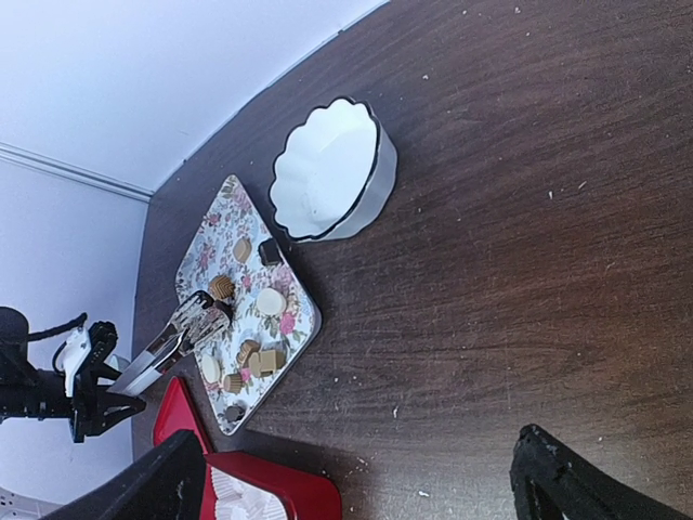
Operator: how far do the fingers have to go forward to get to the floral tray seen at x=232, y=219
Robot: about 0.407 meters
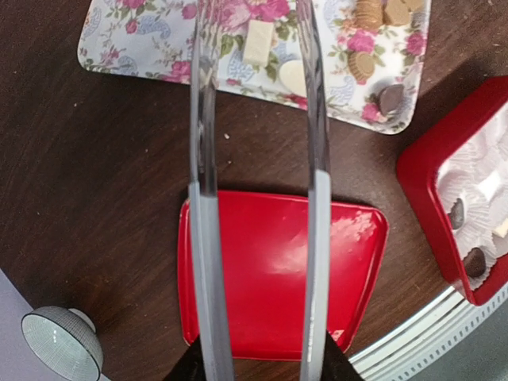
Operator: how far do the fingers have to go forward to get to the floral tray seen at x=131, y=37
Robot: about 0.162 meters
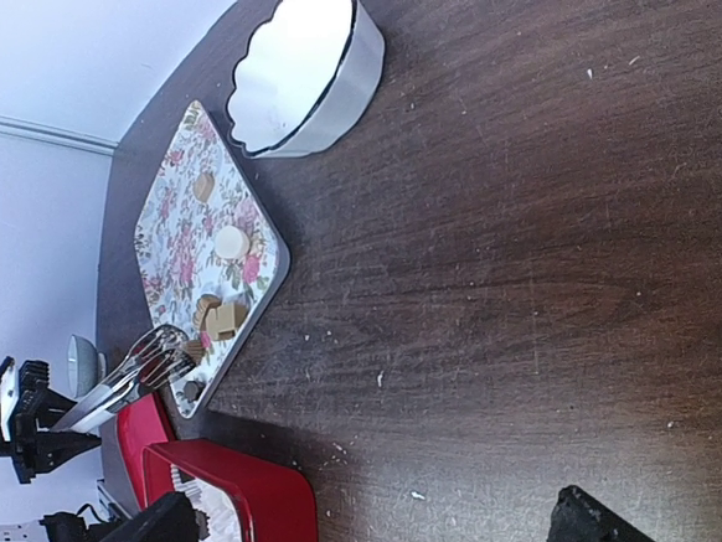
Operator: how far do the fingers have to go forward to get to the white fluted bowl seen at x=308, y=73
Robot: about 0.278 meters
